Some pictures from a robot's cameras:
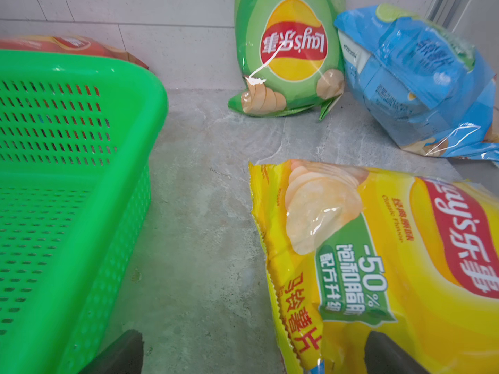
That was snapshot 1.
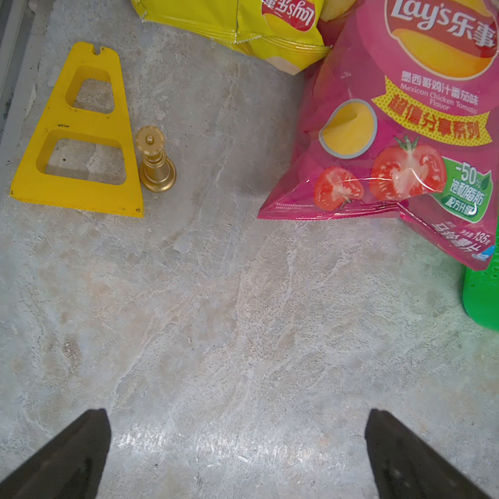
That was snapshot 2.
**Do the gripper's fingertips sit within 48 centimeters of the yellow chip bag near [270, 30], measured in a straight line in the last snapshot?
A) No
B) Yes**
B

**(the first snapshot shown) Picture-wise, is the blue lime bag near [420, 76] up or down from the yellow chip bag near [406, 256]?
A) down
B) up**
B

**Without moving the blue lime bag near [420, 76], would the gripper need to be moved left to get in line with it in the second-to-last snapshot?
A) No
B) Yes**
A

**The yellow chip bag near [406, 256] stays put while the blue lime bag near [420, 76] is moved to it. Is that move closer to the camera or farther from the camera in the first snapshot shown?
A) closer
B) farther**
A

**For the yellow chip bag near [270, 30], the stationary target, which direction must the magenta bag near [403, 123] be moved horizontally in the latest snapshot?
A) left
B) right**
A

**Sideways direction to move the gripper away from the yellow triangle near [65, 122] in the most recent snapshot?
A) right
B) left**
A

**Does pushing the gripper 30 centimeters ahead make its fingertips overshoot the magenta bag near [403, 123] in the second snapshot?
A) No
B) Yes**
B

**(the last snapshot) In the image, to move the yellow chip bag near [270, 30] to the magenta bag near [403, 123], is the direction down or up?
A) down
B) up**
A

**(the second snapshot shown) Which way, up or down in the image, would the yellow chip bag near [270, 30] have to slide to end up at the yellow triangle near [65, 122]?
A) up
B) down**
B

